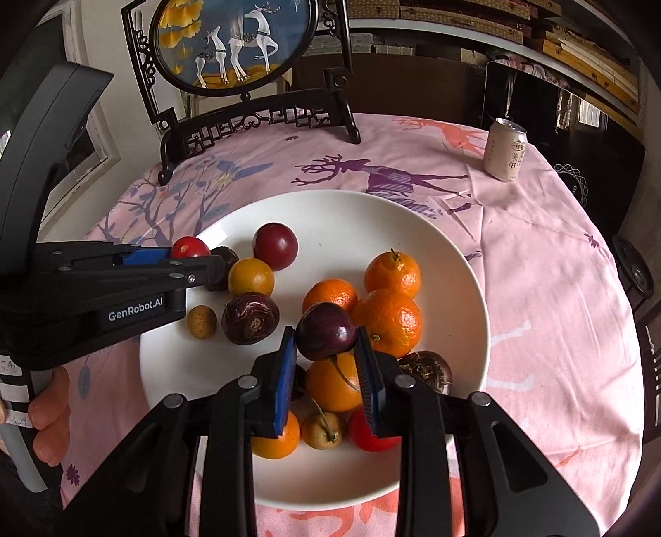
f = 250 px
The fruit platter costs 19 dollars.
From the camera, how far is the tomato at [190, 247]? 15.4 centimeters
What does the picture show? Black grippers reach over a white plate of mixed fruit on a pink patterned tablecloth.
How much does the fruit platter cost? 19 dollars
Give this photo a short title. Grippers Sorting Fruit
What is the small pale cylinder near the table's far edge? It is a drink can.
